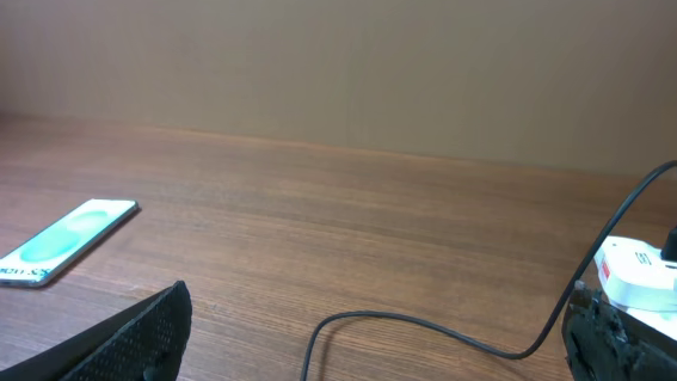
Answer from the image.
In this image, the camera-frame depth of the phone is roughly 14.8 inches.
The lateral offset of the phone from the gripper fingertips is 13.3 inches left.
